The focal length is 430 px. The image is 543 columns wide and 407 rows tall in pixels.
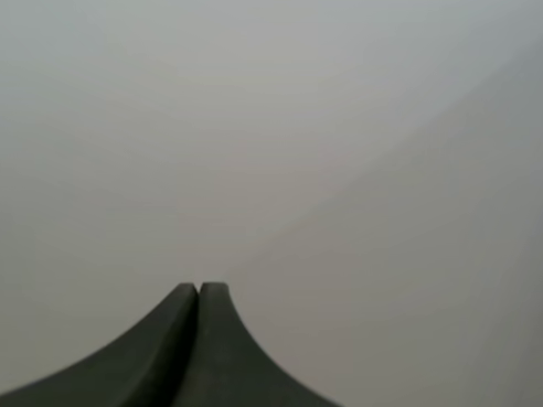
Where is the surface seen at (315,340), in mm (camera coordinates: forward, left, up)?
(434, -43, -136)

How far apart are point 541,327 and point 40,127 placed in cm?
53.4

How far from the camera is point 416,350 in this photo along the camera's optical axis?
44.2cm

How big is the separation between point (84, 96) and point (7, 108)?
2.98 inches

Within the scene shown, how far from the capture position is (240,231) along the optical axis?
0.416 meters

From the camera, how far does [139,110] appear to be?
1.297 ft

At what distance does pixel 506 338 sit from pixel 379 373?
0.134m

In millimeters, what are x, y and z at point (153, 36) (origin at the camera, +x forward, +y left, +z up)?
(384, 109, 155)

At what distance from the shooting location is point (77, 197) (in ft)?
1.321

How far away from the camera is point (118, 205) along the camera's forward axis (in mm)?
406

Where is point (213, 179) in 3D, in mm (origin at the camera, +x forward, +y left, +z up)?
(408, 56, 24)

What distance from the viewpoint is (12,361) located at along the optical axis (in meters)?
0.415

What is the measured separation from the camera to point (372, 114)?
1.342ft

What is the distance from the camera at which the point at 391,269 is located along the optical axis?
43.6cm

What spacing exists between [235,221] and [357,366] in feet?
0.625

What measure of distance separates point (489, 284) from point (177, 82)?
36.7cm

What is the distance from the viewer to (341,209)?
1.382ft

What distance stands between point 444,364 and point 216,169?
0.986 ft
